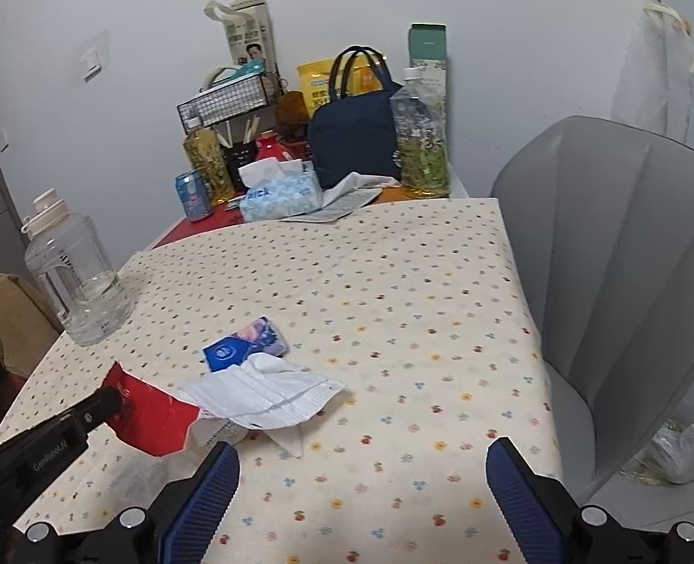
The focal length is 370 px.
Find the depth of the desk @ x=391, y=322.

approximately 35.4 cm

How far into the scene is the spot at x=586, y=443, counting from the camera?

approximately 46.5 cm

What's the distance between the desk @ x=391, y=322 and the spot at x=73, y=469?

approximately 36.1 cm

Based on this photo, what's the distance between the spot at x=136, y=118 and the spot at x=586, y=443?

approximately 147.1 cm

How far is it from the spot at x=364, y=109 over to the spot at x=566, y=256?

approximately 45.0 cm

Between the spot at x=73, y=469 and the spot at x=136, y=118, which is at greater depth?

the spot at x=136, y=118

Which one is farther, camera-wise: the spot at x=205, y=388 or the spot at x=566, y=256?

the spot at x=566, y=256

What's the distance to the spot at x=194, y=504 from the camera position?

approximately 7.3 cm

